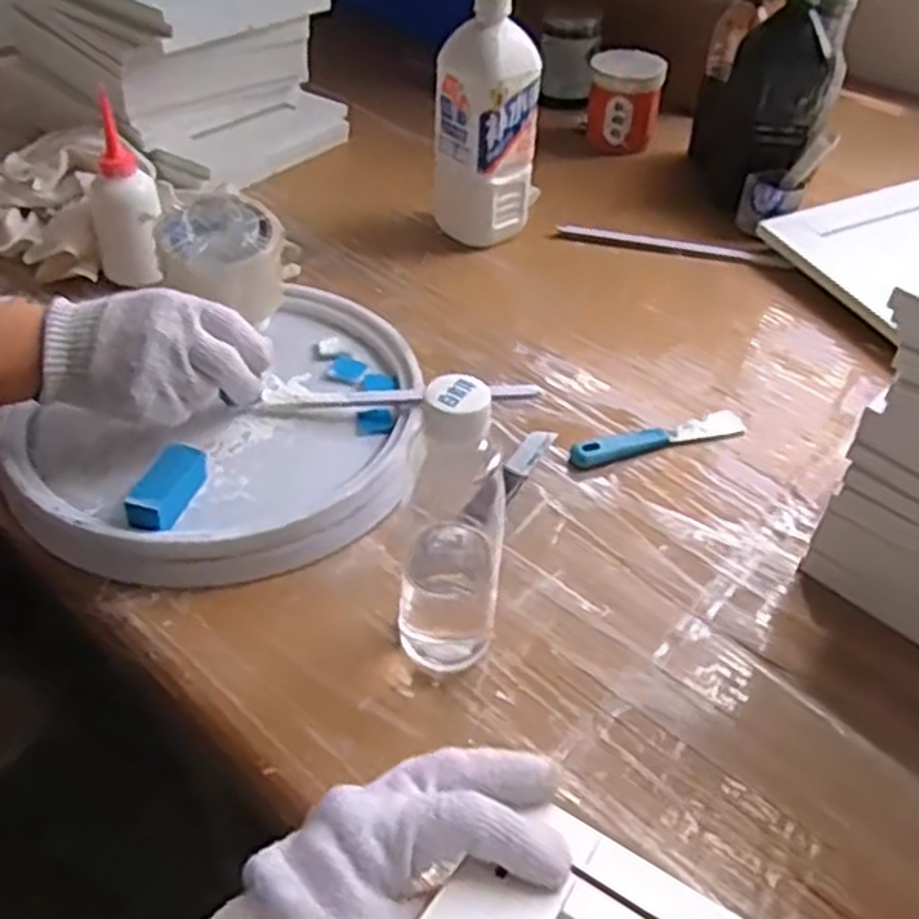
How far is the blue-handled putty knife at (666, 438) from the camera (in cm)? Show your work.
Opposite edges: (567, 460), (742, 420)
Physical span across the line of sight ≈ 13.4 cm
Apparent span = sqrt((742 - 567)^2 + (460 - 420)^2) = 180 px
Focal length ≈ 900 px
Depth = focal length * physical span / apparent span = 900 * 13.4 / 180 = 67.0 cm
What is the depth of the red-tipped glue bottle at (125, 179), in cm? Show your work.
Opposite edges: (104, 93), (108, 280)
Physical span across the line of sight ≈ 15.6 cm
Apparent span = sqrt((108 - 104)^2 + (280 - 93)^2) = 187 px
Depth = focal length * physical span / apparent span = 900 * 15.6 / 187 = 75.1 cm
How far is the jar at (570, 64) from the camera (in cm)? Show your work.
Opposite edges: (571, 10), (569, 108)
Physical span across the line of sight ≈ 11.9 cm
Apparent span = sqrt((571 - 569)^2 + (108 - 10)^2) = 98 px
Depth = focal length * physical span / apparent span = 900 * 11.9 / 98 = 109.3 cm
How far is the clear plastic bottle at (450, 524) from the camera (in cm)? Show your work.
Opposite edges: (471, 375), (439, 674)
Physical span across the line of sight ≈ 15.9 cm
Apparent span = sqrt((471 - 439)^2 + (674 - 375)^2) = 301 px
Depth = focal length * physical span / apparent span = 900 * 15.9 / 301 = 47.5 cm
